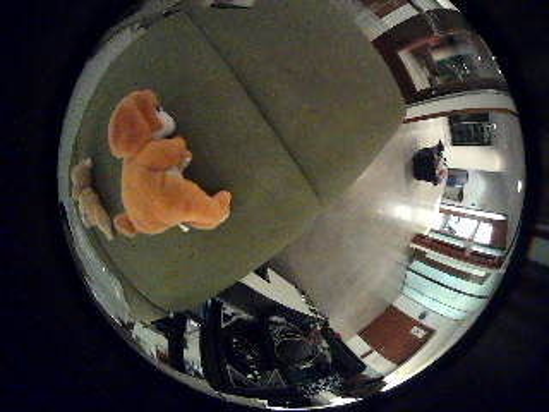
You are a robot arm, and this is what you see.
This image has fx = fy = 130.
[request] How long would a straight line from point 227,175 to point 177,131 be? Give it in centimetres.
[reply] 10.8 centimetres
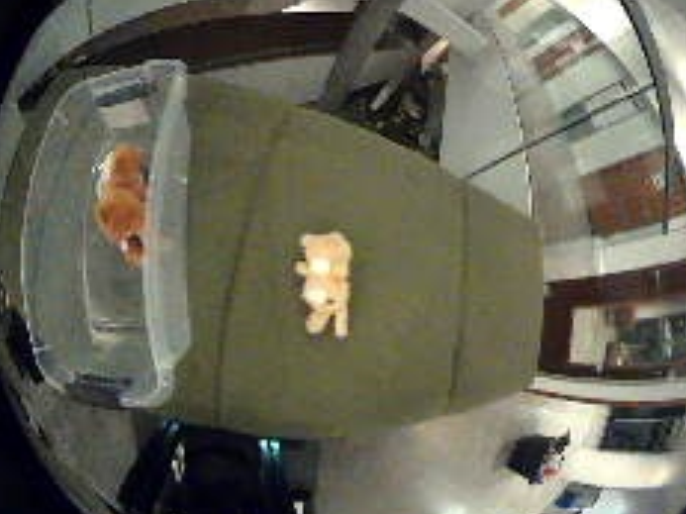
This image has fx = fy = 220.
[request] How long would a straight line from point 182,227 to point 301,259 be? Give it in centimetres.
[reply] 22.8 centimetres
